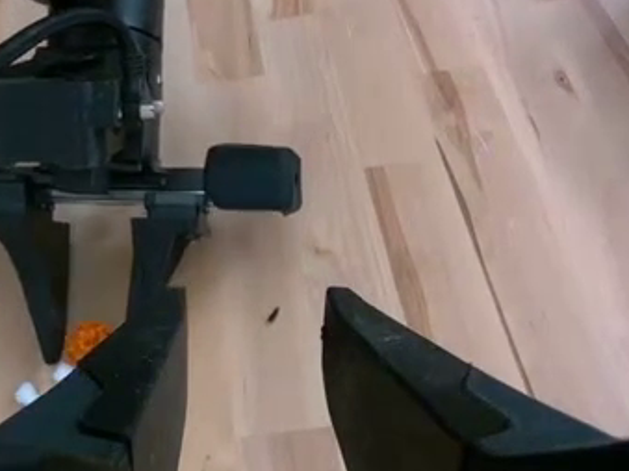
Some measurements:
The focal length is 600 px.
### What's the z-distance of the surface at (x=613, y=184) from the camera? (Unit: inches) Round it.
14 inches

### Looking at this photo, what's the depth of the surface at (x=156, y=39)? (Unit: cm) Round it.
28 centimeters

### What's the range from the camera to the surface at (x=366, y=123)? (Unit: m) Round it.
0.36 meters

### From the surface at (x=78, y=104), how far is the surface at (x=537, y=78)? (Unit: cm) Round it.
28 centimeters

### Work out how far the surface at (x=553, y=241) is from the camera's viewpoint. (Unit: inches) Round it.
13 inches

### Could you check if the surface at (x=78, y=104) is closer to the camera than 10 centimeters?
no

